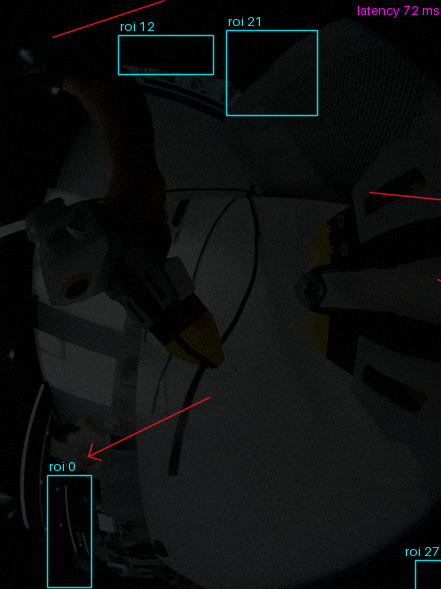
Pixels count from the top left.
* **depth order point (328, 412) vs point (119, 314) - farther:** point (119, 314)
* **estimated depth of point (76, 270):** 110 millimetres
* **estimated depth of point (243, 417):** 210 millimetres
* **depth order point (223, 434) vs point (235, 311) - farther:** point (235, 311)
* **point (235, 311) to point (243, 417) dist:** 166 millimetres
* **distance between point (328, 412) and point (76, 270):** 227 millimetres
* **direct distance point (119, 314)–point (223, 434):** 3114 millimetres
